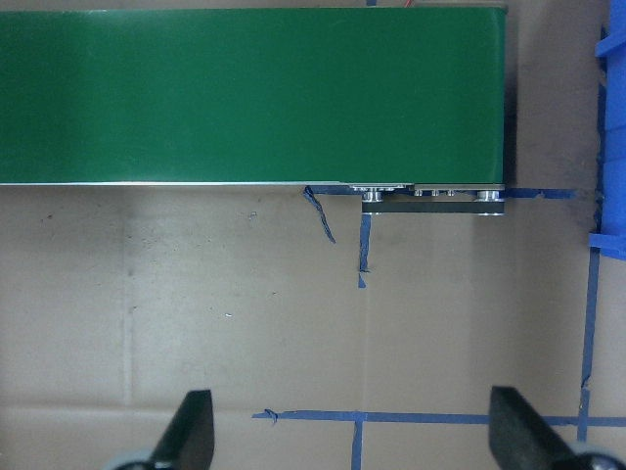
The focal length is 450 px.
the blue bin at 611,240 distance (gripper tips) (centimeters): 38.3
